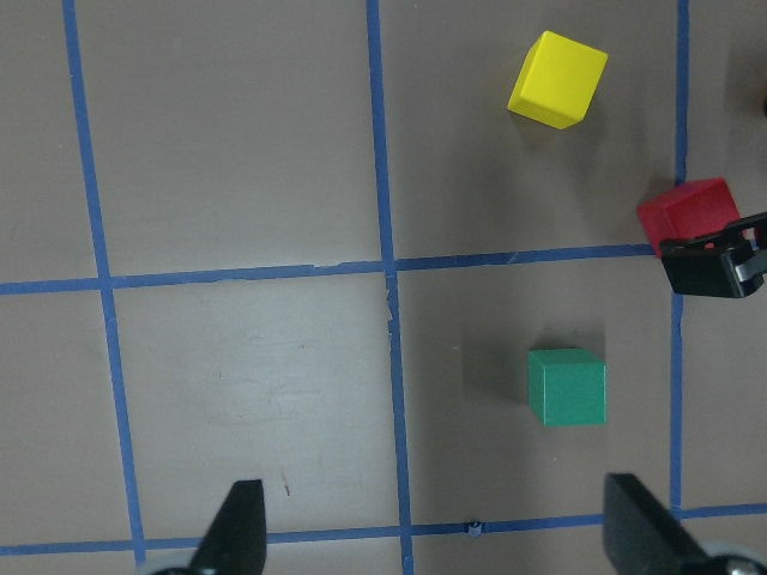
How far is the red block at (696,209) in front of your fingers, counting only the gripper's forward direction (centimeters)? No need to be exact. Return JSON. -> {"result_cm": 26}
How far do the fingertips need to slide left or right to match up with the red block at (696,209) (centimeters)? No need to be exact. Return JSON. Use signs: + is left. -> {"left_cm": -21}
